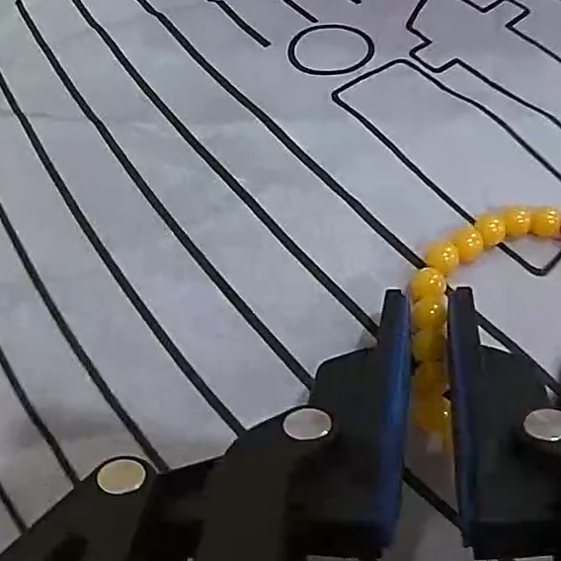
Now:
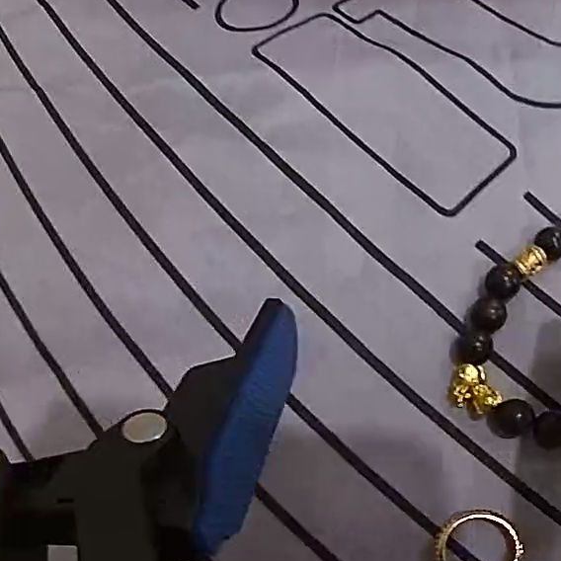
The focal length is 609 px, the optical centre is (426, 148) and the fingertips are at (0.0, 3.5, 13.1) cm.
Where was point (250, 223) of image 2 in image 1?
[341, 280]
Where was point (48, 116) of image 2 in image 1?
[110, 152]
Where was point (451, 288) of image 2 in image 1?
[545, 348]
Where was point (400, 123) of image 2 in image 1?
[488, 181]
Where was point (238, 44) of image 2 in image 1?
[316, 89]
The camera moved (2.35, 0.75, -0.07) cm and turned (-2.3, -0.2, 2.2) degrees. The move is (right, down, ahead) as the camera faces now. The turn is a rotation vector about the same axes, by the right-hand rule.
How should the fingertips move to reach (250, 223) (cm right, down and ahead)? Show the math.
Match in image 1: (341, 280)
Lens distortion: small
With the camera's turn undone = (341, 280) rotated by (2.3, 0.2, -2.2) degrees = (348, 258)
Parallax in x = 348 - 250 = 98 px
Pixels from centre = 348 - 426 = -78 px
Depth = (focal length * move right - pixels from centre * move ahead) / parallax = (609 * 2.35 - (-78) * (-0.07)) / 98 = (1431.15 - 5.46) / 98 = 1425.69 / 98 = 14.5 cm
Right of the camera = (x - centre x) * depth / focal length = (250 - 426) * 14.5 / 609 = -4.2 cm
Down from the camera = (y - centre y) * depth / focal length = (223 - 148) * 14.5 / 609 = 1.8 cm
From the fingertips = (right, down, depth) - fingertips = (-4.2, 1.8, 14.5) - (0.0, 3.5, 13.1) = (-4.2, -1.7, 1.4) cm
Between the fingers? no
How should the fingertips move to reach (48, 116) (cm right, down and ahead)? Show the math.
Match in image 1: (110, 152)
Lens distortion: too large to triangulate
Depth by eye ≈ 15.1 cm
Right of the camera ≈ -10.9 cm
Down from the camera ≈ -0.9 cm
From the fingertips = (right, down, depth) - fingertips = (-10.9, -0.9, 15.1) - (0.0, 3.5, 13.1) = (-10.9, -4.4, 2.0) cm
Between the fingers? no
